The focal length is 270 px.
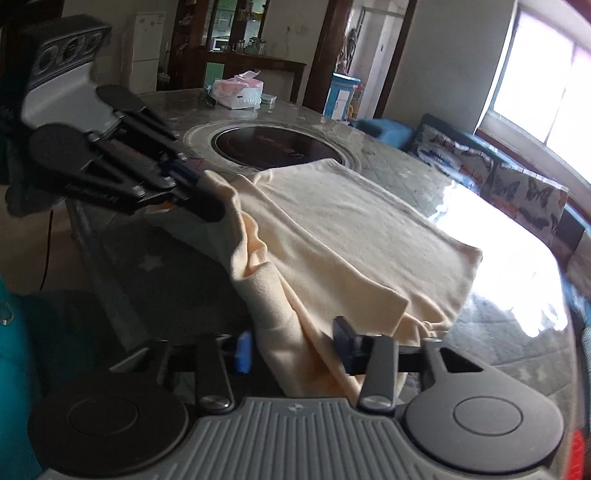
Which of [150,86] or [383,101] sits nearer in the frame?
[383,101]

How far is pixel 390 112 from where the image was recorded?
199.8 cm

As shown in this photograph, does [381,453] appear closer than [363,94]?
Yes

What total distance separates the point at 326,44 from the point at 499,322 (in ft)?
9.169

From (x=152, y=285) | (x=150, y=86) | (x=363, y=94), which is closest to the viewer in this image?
(x=152, y=285)

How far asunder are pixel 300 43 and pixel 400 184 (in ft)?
8.777

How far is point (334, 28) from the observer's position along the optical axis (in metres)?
1.929

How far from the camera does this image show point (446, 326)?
0.660ft

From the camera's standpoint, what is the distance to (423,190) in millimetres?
459

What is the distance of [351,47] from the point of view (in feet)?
10.472

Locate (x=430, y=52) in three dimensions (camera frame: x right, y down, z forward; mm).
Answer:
(1060, -1623, 1524)

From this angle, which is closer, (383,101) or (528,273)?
(528,273)

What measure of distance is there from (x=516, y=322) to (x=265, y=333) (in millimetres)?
302

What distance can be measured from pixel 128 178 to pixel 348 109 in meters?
4.250

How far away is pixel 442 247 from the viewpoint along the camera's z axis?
31.9 centimetres

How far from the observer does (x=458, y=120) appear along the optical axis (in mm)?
1674

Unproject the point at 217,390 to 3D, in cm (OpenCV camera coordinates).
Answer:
(-2.0, 3.4, 6.1)

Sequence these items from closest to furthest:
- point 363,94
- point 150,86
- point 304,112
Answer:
point 304,112
point 150,86
point 363,94

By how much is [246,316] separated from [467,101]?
2.288 meters

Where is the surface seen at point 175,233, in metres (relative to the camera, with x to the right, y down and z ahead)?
(-0.105, -0.020, 0.220)

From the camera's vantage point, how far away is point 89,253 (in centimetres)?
19.1

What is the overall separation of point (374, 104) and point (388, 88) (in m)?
2.527

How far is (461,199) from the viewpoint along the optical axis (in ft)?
1.614
